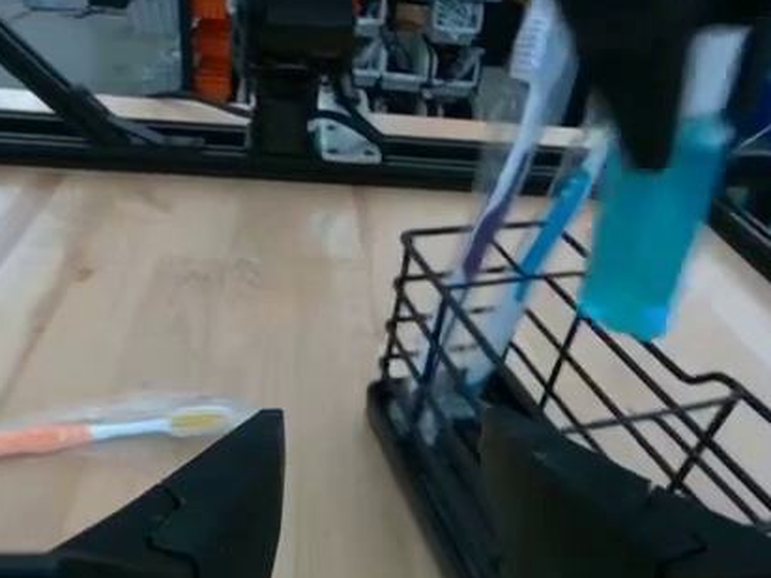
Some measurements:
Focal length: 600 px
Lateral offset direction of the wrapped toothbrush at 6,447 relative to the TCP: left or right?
left
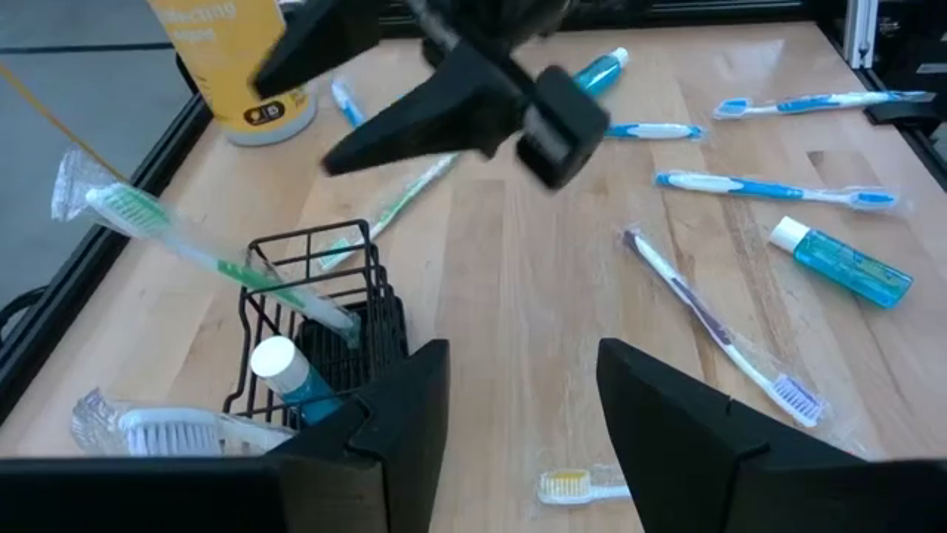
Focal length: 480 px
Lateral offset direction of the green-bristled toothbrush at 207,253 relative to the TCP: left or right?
left
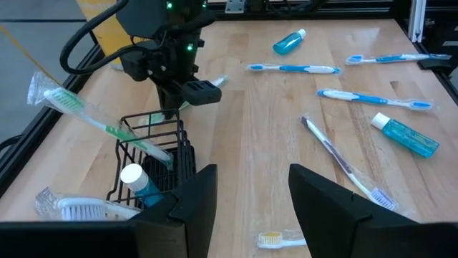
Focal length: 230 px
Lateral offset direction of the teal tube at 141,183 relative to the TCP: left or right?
left
